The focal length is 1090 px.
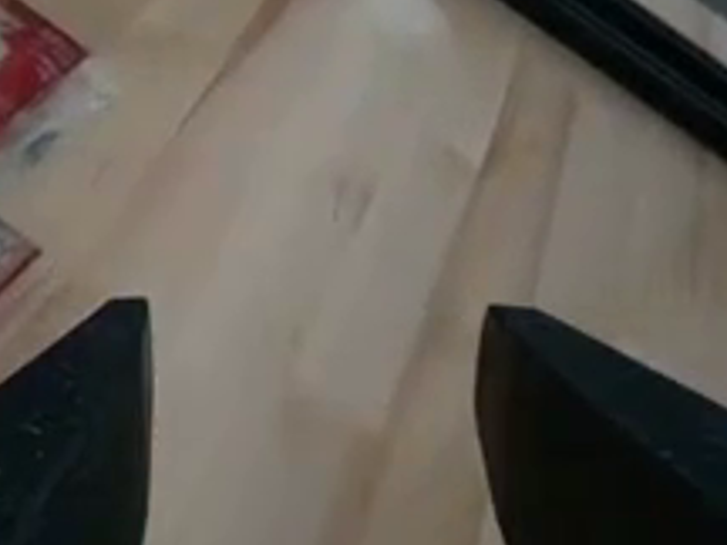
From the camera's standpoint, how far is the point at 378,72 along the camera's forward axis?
58.0cm

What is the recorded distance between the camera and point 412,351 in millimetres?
477

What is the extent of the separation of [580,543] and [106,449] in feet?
0.120

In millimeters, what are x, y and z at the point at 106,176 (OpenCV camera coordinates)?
(-105, -39, 433)

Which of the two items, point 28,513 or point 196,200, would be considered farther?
point 196,200

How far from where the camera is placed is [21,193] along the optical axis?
0.405m

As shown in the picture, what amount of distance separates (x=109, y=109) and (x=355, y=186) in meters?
0.124

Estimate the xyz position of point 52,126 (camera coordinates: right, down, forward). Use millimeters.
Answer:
(-128, -60, 431)

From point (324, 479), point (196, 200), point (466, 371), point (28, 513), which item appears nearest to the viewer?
point (28, 513)

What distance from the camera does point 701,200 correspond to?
27.08 inches

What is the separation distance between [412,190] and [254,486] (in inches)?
7.71

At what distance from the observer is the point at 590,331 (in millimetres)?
554

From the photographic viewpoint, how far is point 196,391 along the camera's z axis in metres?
0.402

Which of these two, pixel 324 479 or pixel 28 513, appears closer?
pixel 28 513

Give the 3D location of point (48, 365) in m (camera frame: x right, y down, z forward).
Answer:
(-0.026, 0.007, 0.087)

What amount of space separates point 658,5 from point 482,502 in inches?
18.86

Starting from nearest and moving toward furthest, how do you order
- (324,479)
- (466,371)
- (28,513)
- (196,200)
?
(28,513) < (324,479) < (196,200) < (466,371)

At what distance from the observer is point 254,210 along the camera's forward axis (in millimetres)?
471

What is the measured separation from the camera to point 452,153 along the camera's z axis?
1.884 ft

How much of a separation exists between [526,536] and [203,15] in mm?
466

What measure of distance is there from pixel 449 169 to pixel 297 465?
0.686ft

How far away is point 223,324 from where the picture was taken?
427mm
